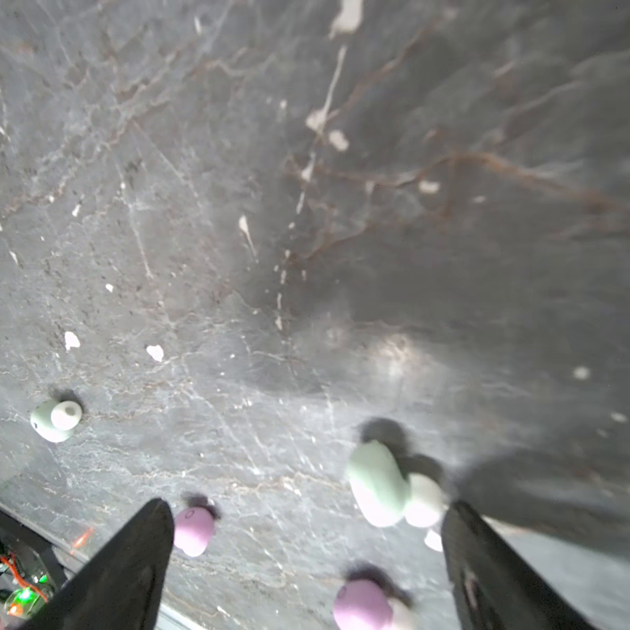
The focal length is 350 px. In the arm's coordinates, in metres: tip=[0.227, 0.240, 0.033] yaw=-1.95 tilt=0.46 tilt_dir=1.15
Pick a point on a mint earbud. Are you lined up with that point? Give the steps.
Mint earbud: pixel (376, 484)
Spot straight below the gripper: (337, 454)
Error right in the picture ≈ 0.014 m
Error up in the picture ≈ 0.005 m (measured parallel to the ground, though from here the point appears below the landing spot)
Picture right, in the arm's axes = (cos(yaw), sin(yaw)) = (cos(-1.95), sin(-1.95)) = (-0.370, -0.929)
Picture up, in the arm's axes = (-sin(yaw), cos(yaw)) = (0.929, -0.370)
Move = error right × picture right + error up × picture up = 0.014 × (-0.370, -0.929) + 0.005 × (0.929, -0.370) = (-0.001, -0.015) m
Goal = tip + move = (0.227, 0.240) + (-0.001, -0.015) = (0.226, 0.225) m
Distance to move = √((-0.001)² + (-0.015)²) = 0.015 m
Lined up (within 0.02 m)? 0.015 < 0.02, so yes
